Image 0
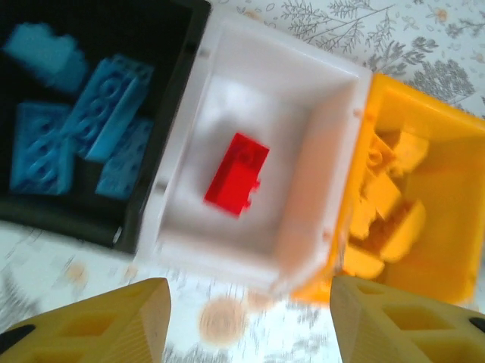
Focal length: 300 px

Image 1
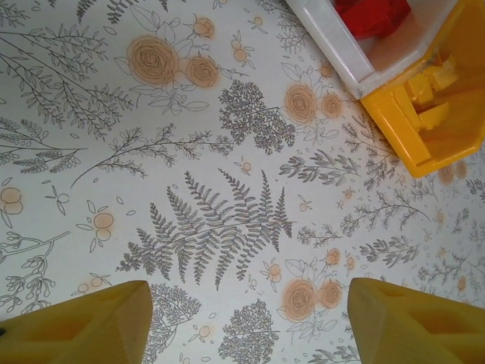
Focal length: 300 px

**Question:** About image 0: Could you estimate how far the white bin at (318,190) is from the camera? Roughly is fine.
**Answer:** 8in

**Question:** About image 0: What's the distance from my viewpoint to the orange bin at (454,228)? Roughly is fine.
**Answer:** 9in

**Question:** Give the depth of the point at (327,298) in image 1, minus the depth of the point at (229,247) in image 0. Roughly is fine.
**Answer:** 3in

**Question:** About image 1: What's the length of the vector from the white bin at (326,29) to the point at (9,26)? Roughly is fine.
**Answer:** 10in

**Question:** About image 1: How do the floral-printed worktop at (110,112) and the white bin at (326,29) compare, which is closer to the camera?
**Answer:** the floral-printed worktop

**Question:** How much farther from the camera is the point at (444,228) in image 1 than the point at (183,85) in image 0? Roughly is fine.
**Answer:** 9in

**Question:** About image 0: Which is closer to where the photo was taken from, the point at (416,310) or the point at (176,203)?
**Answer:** the point at (416,310)

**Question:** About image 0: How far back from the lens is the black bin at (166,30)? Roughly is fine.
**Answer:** 8in

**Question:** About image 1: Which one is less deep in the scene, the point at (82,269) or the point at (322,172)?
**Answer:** the point at (82,269)

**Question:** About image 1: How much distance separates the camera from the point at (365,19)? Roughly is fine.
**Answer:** 11in

